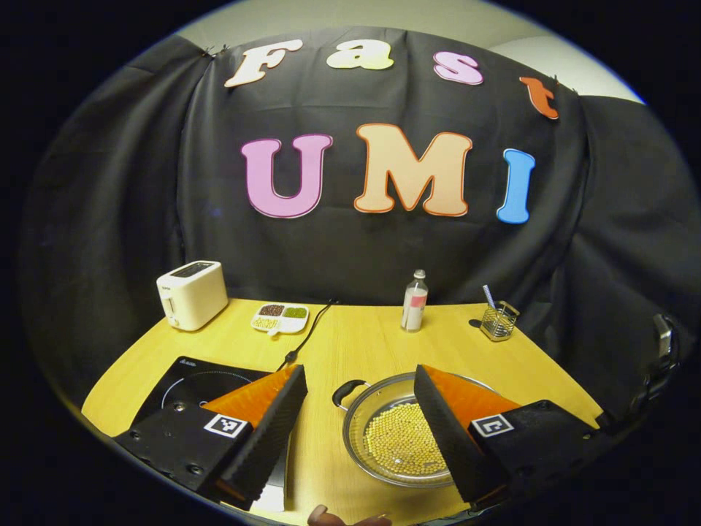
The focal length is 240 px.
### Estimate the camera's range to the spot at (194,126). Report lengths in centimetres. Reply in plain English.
59.2 cm.

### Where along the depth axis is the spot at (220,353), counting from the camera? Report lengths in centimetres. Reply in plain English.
That's 45.5 cm.

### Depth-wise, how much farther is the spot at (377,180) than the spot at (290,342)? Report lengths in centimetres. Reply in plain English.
I'd say 9.5 cm.

